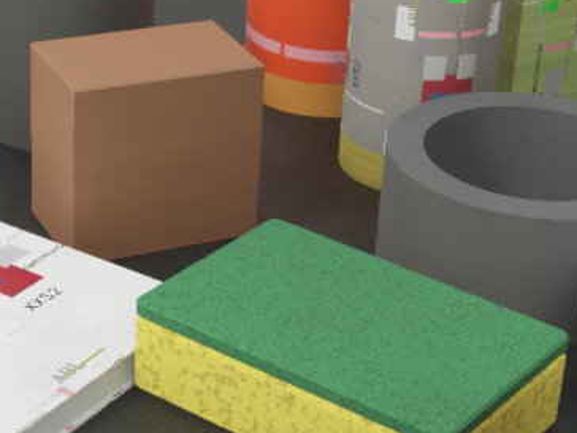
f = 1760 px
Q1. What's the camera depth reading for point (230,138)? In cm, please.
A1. About 62.5 centimeters.

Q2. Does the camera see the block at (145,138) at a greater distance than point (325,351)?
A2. Yes.

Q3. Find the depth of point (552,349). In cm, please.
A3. About 52.9 centimeters.

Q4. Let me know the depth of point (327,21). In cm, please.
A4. About 72.5 centimeters.

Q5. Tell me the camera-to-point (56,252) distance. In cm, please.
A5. About 60.1 centimeters.

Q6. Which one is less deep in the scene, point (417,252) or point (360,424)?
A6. Point (360,424).

